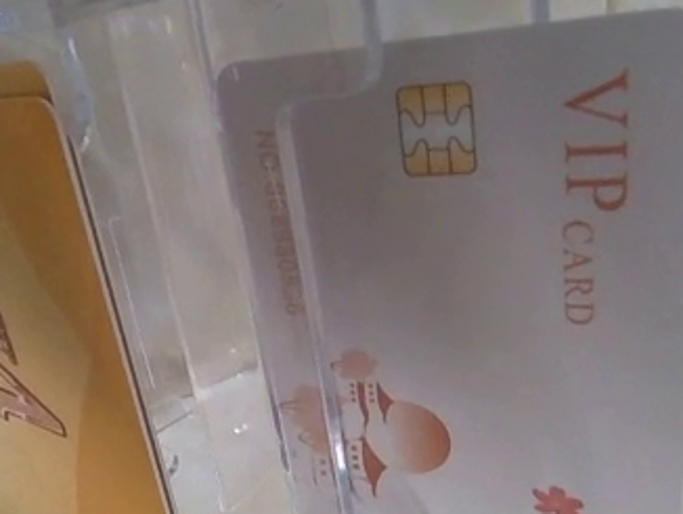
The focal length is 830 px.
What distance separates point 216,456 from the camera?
0.682 ft

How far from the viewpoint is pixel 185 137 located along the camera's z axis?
180mm

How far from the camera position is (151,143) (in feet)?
0.576

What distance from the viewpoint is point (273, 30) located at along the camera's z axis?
186 millimetres

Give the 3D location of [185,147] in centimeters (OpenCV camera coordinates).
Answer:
(-3.5, -2.4, 18.1)

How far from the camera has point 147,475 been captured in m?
0.110

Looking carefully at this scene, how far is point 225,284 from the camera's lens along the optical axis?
0.196 metres

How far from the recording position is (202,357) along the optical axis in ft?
0.648

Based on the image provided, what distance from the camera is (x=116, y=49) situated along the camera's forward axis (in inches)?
6.53

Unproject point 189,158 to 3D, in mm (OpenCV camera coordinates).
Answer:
(-34, -22, 182)

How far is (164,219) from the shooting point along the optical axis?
0.598 ft
